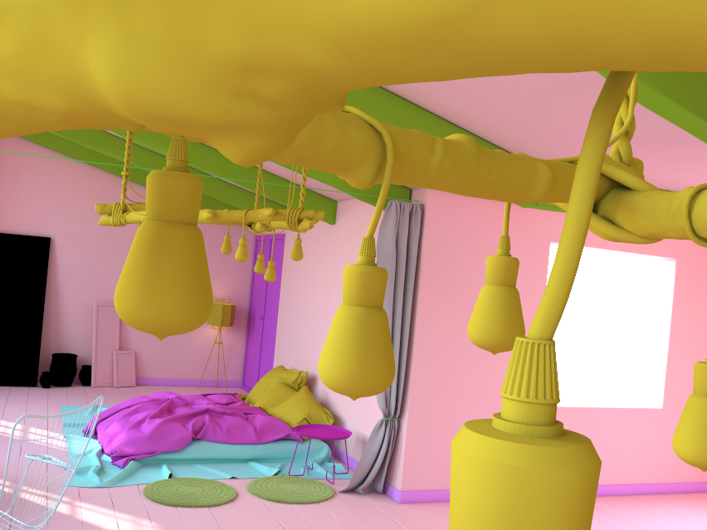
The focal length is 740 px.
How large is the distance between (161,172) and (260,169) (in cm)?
601

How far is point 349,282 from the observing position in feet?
3.10

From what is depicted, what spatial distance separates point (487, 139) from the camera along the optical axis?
5031 millimetres

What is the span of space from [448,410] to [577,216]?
682 cm

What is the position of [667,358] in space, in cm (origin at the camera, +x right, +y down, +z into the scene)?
(340, 102, 795)

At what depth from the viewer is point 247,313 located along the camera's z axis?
12330 mm

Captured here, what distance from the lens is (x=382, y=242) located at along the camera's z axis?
6780mm

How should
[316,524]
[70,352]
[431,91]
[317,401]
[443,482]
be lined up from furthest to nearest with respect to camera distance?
1. [70,352]
2. [317,401]
3. [443,482]
4. [316,524]
5. [431,91]

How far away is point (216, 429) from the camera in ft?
25.1

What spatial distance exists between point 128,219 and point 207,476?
266cm

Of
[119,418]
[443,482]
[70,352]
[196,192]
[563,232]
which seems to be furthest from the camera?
[70,352]

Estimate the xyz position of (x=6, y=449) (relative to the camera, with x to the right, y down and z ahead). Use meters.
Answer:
(-3.47, 1.85, 7.31)

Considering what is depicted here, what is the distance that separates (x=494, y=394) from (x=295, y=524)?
235 centimetres

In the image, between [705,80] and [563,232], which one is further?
[705,80]

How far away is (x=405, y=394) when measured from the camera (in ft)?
22.5

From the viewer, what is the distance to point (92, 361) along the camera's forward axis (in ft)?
36.6

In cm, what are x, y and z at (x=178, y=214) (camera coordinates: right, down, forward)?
(-18, -5, 76)

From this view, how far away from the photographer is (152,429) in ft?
24.1

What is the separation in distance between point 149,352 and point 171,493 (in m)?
5.71

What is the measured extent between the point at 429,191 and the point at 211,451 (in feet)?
11.3

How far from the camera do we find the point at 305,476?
24.1 ft

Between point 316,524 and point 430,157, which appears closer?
point 430,157

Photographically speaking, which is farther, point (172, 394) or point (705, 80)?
point (172, 394)
